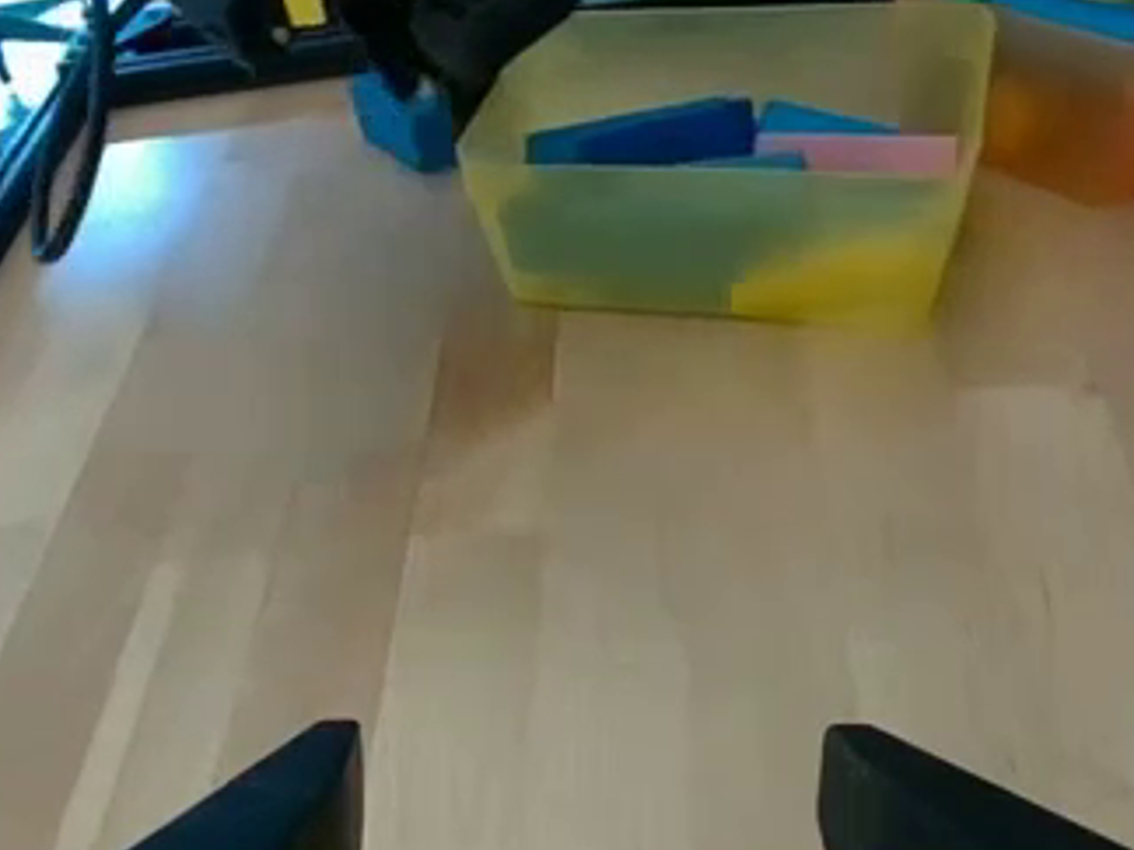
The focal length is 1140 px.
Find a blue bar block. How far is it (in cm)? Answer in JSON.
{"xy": [705, 127], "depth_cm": 43.3}
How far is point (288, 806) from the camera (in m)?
0.09
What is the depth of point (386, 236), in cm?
51.8
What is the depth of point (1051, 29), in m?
0.42
